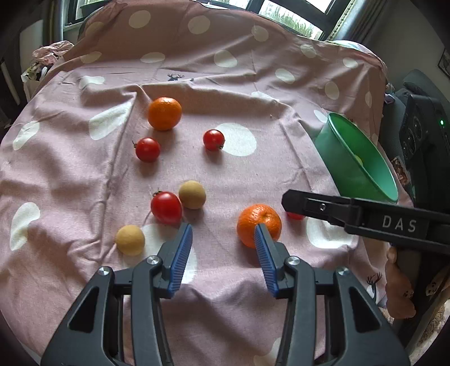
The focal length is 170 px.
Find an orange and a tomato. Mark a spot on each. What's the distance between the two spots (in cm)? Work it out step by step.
Orange: at (256, 214), depth ≈ 15.2 cm
Tomato: at (166, 205), depth ≈ 14.4 cm
Difference across the image ≈ 8.0 cm
Depth difference = 15.2 − 14.4 = 0.8 cm
Total distance = √(difference across the image² + depth difference²) = √(8.0² + 0.8²) = 8.0 cm
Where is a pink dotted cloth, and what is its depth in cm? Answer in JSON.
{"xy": [91, 108], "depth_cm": 19.1}
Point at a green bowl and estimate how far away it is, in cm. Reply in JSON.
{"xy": [341, 142], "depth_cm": 19.6}
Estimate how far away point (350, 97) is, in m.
0.459
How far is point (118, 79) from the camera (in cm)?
25.9
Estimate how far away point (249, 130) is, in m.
0.271
